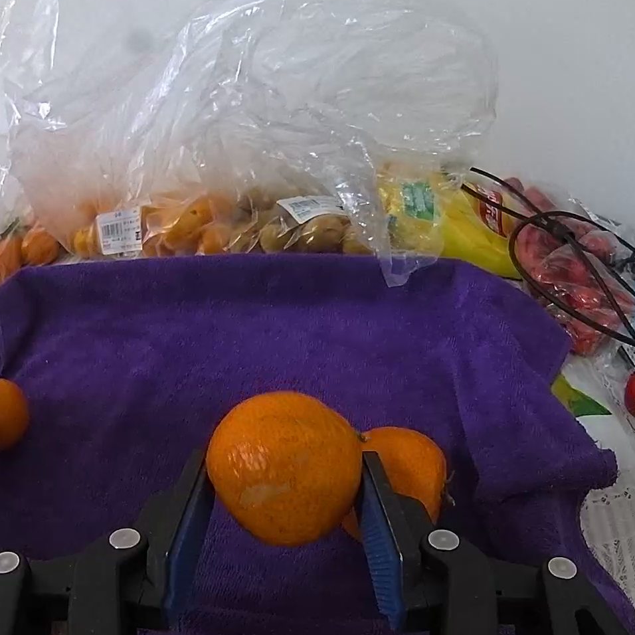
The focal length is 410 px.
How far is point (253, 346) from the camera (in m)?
0.231
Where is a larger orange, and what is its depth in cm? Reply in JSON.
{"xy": [281, 455], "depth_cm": 9.5}
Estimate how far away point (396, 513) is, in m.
0.086
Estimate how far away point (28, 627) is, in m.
0.051
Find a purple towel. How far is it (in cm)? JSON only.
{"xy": [130, 359], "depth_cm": 22.9}
